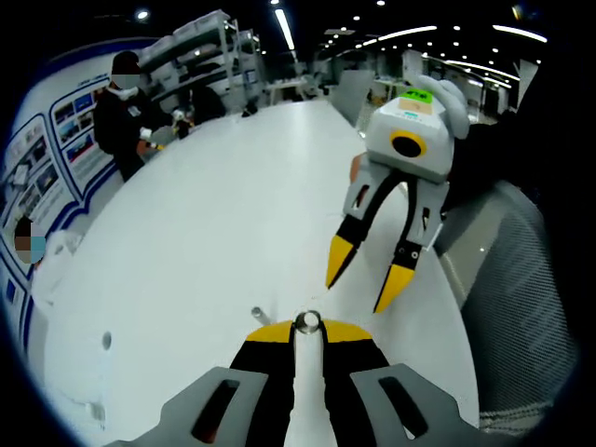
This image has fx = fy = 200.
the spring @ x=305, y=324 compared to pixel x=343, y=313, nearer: The spring @ x=305, y=324
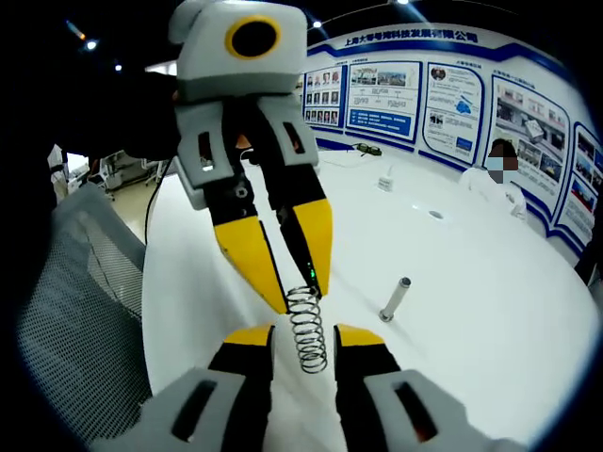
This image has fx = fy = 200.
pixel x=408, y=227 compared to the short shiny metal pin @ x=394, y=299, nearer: The short shiny metal pin @ x=394, y=299
